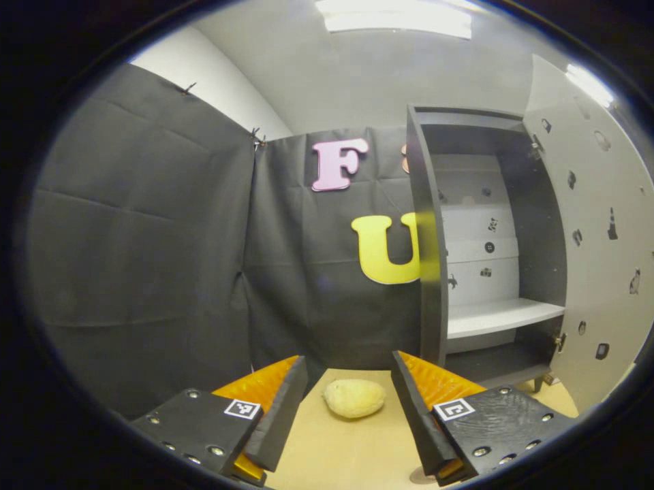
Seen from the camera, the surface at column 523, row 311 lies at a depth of 0.085 metres.
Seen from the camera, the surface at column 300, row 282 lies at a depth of 0.190 metres.
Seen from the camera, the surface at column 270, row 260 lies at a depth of 0.196 metres.
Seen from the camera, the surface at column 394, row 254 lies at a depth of 0.178 metres.
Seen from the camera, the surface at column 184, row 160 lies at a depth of 0.149 metres.
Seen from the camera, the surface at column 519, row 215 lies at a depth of 0.116 metres.
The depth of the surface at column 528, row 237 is 0.105 metres.
